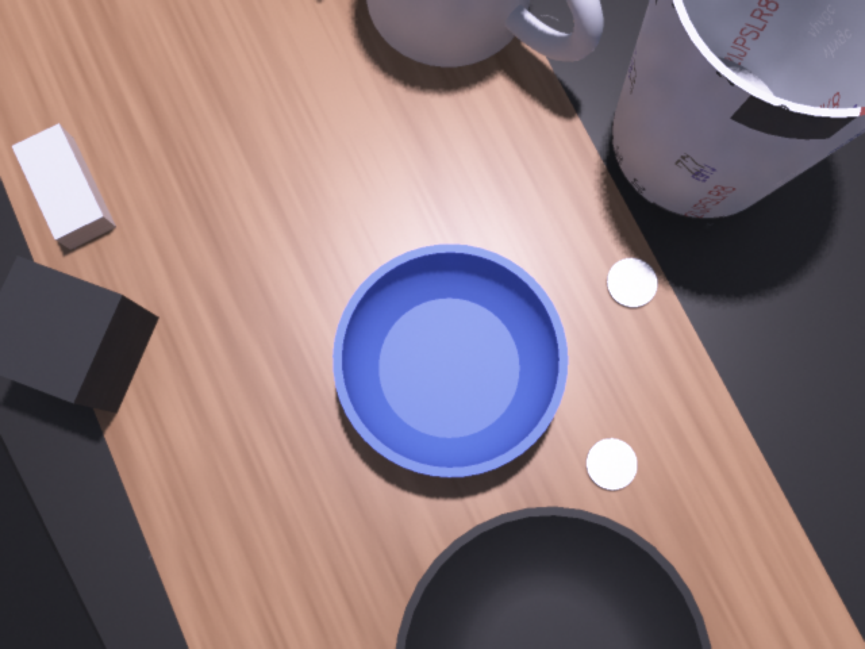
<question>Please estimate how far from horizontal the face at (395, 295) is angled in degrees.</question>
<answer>55°.</answer>
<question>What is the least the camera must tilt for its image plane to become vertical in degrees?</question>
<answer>79°.</answer>
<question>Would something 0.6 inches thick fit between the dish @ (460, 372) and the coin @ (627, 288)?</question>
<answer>Yes.</answer>
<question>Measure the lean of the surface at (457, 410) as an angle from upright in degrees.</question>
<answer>90°.</answer>
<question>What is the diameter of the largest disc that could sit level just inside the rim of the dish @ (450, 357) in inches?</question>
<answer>3.0 inches.</answer>
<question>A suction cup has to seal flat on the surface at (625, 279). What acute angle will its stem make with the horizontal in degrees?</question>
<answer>90°.</answer>
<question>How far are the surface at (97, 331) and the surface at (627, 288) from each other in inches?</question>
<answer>7.6 inches.</answer>
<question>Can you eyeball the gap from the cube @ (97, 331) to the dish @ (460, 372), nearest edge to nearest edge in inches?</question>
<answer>2.8 inches.</answer>
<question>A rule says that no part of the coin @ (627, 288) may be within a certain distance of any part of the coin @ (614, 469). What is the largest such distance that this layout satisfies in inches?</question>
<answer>2.0 inches.</answer>
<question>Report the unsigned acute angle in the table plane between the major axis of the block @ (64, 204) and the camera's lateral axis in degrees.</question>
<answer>62°.</answer>
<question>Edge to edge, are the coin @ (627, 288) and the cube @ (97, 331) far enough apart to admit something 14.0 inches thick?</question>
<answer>No.</answer>
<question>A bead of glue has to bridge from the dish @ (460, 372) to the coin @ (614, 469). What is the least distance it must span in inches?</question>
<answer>1.0 inches.</answer>
